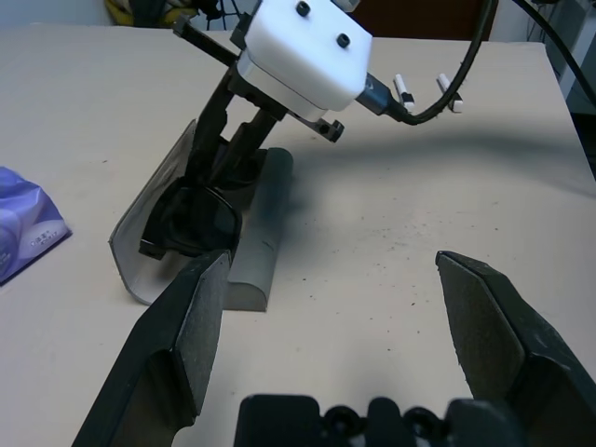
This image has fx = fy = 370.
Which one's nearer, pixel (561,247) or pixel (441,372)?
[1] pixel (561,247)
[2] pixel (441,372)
[2] pixel (441,372)
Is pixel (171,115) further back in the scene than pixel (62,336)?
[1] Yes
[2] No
[1] Yes
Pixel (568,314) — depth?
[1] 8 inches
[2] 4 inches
[1] 8 inches
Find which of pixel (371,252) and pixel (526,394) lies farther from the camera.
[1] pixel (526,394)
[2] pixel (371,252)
[2] pixel (371,252)
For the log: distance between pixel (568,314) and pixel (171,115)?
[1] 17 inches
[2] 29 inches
[1] 17 inches
